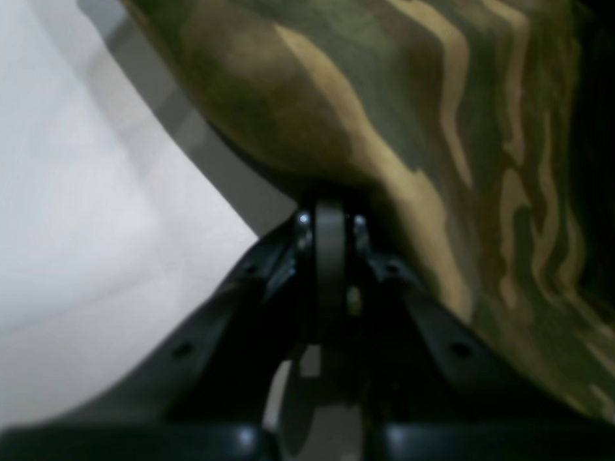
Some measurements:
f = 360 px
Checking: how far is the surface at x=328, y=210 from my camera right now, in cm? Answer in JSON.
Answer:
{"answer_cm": 10}
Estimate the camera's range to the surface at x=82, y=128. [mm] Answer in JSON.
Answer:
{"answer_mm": 105}
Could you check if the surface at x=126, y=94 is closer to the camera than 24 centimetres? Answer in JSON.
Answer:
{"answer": true}
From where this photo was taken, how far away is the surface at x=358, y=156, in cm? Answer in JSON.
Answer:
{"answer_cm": 10}
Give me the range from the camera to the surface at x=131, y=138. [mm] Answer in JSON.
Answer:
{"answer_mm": 108}
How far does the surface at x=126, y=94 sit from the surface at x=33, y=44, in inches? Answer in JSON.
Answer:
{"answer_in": 1}
